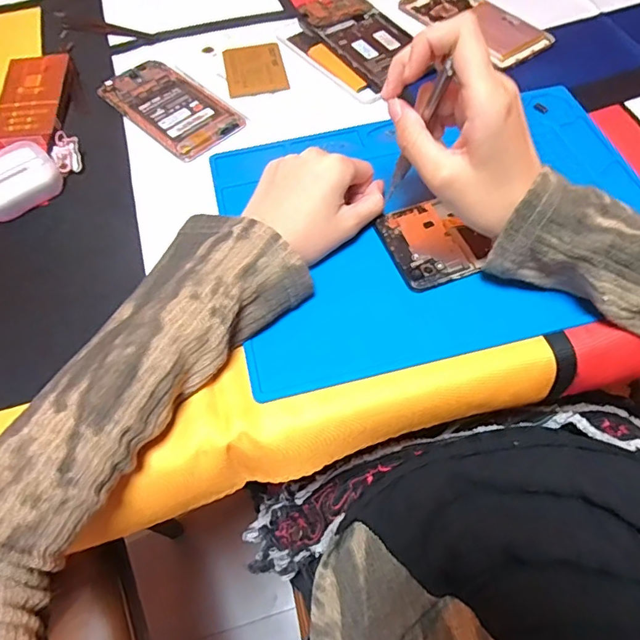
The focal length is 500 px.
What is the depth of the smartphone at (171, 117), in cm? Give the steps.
Edge pixels: (124, 71), (218, 144)
Physical size across the line of sight ≈ 10.7 cm
Size in the image = √((218 - 124)² + (144 - 71)²) = 119 px
Depth = focal length · physical size / size in the image = 500 · 10.7 / 119 = 45.0 cm
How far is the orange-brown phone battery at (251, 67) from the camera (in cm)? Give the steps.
Edge pixels: (225, 77), (285, 68)
Physical size across the line of sight ≈ 5.6 cm
Size in the image = √((285 - 225)² + (77 - 68)²) = 61 px
Depth = focal length · physical size / size in the image = 500 · 5.6 / 61 = 45.9 cm
